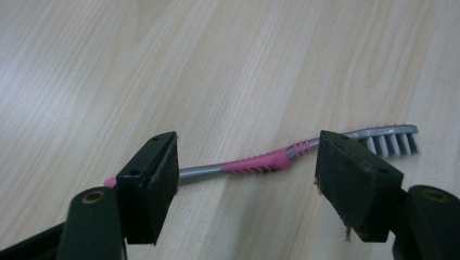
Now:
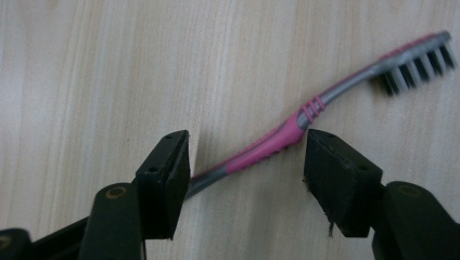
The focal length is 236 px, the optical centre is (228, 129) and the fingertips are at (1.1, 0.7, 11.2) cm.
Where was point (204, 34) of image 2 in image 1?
[231, 77]
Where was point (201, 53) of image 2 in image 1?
[225, 90]
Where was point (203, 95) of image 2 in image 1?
[219, 118]
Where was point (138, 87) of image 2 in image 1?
[175, 103]
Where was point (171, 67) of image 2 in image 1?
[203, 95]
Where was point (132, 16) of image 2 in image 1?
[186, 57]
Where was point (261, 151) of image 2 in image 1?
[255, 162]
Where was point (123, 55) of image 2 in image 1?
[172, 80]
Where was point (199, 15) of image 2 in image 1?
[231, 65]
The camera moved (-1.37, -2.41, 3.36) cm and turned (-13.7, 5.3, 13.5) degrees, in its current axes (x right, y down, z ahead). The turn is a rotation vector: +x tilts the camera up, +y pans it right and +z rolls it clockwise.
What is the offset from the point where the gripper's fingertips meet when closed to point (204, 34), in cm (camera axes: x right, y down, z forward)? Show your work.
Same point in image 1: (231, 77)
Lens distortion: small
Without the rotation = (231, 77) rotated by (13.7, -5.3, -13.5) degrees = (188, 17)
Shift in y = 17 - 34 = -17 px
Pixels from centre = 17 - 129 = -112 px
Depth = (focal length * move down - pixels from centre * move ahead) / shift = (236 * (-2.41) - (-112) * 3.36) / (-17) = (-568.76 - (-376.32)) / (-17) = -192.44 / (-17) = 11.3 cm
Right of the camera = (x - centre x) * depth / focal length = (204 - 228) * 11.3 / 236 = -1.1 cm
Down from the camera = (y - centre y) * depth / focal length = (34 - 129) * 11.3 / 236 = -4.5 cm
Offset = (right, down, depth) - fingertips = (-1.1, -4.5, 11.3) - (1.1, 0.7, 11.2) = (-2.2, -5.2, 0.1) cm
Between the fingers? no
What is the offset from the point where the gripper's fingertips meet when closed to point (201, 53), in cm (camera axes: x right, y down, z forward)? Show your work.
Same point in image 1: (225, 90)
Lens distortion: small
Without the rotation = (225, 90) rotated by (13.7, -5.3, -13.5) degrees = (185, 33)
Shift in y = 33 - 53 = -20 px
Pixels from centre = 33 - 129 = -96 px
Depth = (focal length * move down - pixels from centre * move ahead) / shift = (236 * (-2.41) - (-96) * 3.36) / (-20) = (-568.76 - (-322.56)) / (-20) = -246.2 / (-20) = 12.3 cm
Right of the camera = (x - centre x) * depth / focal length = (201 - 228) * 12.3 / 236 = -1.4 cm
Down from the camera = (y - centre y) * depth / focal length = (53 - 129) * 12.3 / 236 = -4.0 cm
Offset = (right, down, depth) - fingertips = (-1.4, -4.0, 12.3) - (1.1, 0.7, 11.2) = (-2.5, -4.7, 1.1) cm
Between the fingers? no
